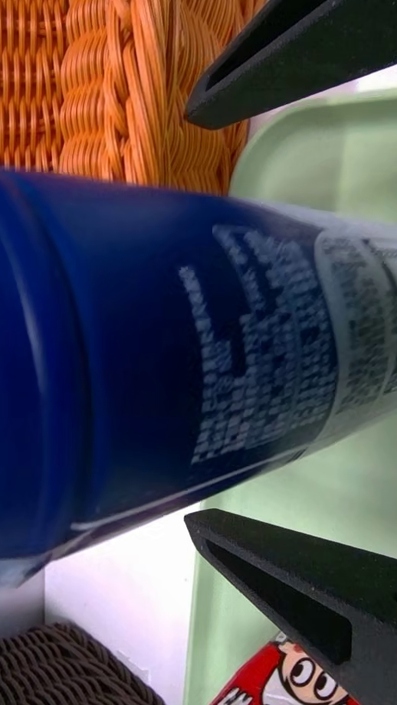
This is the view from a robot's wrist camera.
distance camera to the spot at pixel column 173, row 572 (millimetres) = 272
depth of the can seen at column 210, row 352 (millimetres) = 53
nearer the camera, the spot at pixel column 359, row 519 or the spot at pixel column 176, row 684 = spot at pixel column 359, row 519
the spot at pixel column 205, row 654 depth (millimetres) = 251
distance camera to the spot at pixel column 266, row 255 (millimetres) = 63
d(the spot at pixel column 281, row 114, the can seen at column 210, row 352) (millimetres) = 160
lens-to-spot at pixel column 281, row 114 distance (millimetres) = 183
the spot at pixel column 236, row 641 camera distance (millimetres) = 237
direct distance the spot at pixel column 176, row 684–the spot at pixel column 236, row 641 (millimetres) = 72
